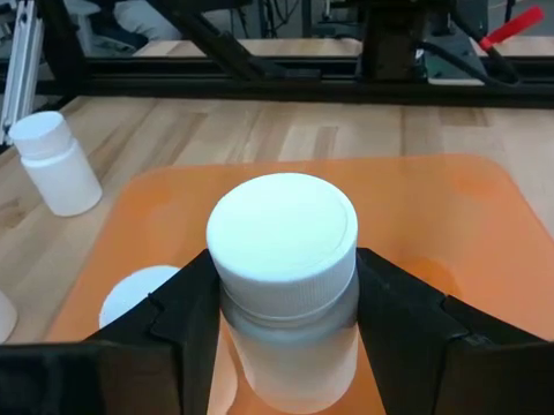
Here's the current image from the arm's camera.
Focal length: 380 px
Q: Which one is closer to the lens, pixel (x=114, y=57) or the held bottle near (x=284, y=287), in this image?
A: The held bottle near (x=284, y=287).
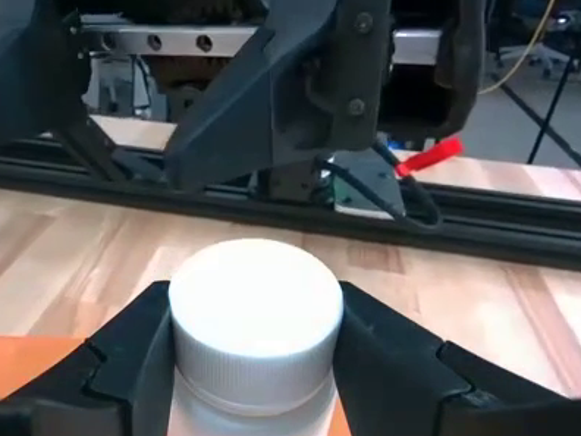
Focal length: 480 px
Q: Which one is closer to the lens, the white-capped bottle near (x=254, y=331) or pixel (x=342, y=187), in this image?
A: The white-capped bottle near (x=254, y=331).
